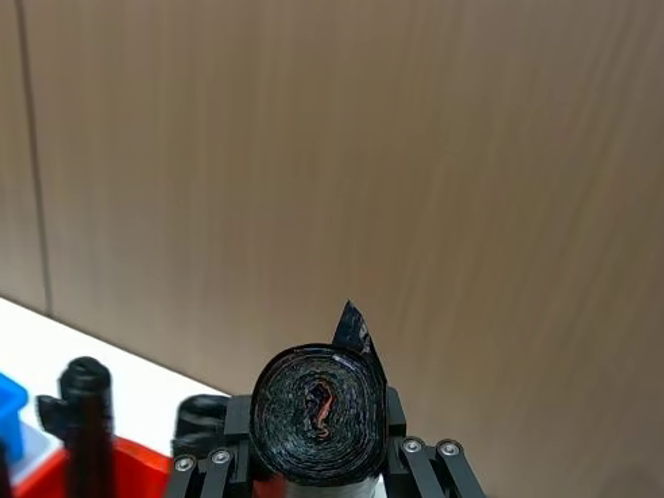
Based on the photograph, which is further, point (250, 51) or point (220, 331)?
point (220, 331)

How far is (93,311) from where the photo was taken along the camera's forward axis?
25.14 inches

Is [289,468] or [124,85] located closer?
[289,468]

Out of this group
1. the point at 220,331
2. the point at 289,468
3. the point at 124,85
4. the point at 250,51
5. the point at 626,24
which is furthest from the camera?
the point at 220,331

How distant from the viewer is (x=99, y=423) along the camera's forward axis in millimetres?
376

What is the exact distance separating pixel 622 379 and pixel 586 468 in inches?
3.89

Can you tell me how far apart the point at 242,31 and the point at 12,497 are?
1.243 ft

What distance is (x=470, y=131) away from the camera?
1.338 ft

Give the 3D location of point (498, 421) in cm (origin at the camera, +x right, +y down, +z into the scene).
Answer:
(15.1, 15.8, 49.3)

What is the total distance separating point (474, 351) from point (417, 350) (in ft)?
0.166

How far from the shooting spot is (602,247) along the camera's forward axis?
405mm

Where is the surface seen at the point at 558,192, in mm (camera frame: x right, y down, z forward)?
(167, -42, 402)

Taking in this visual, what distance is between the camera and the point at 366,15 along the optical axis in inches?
15.86

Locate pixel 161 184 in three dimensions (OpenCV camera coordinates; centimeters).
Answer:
(-17.4, -6.6, 53.2)

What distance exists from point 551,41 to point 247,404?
1.092 feet

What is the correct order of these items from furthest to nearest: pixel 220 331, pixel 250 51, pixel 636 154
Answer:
pixel 220 331 > pixel 250 51 > pixel 636 154

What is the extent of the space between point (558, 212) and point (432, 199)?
0.094m

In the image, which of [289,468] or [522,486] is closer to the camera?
[289,468]

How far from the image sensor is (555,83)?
1.232ft

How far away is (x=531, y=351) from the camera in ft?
1.497

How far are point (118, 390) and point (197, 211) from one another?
0.230 m

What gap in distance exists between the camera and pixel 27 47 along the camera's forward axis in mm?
527

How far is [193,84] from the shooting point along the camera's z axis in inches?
18.74
